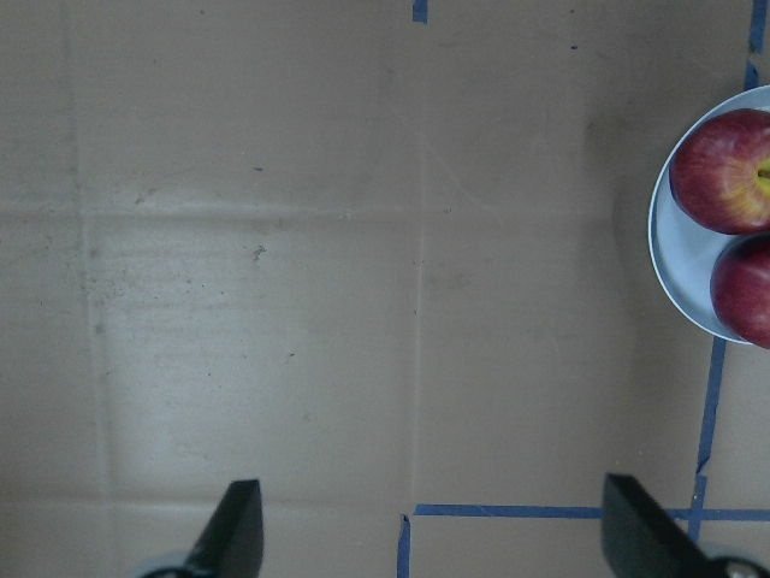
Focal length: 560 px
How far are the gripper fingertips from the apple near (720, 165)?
29.2 cm
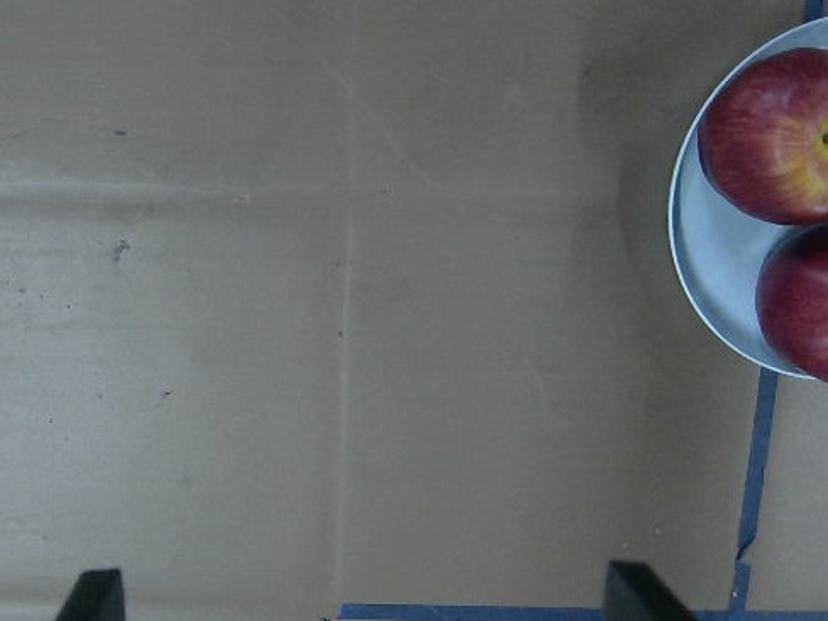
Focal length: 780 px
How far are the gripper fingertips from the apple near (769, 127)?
29.1 cm
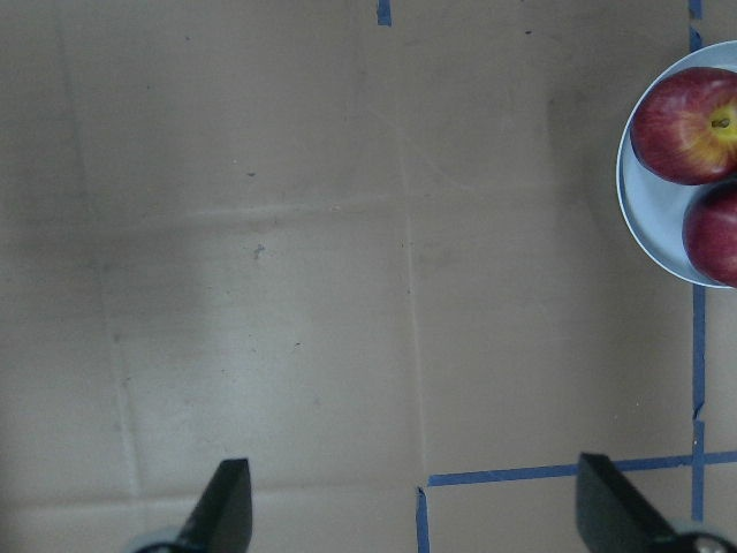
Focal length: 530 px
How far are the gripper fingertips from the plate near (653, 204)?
35.0 cm
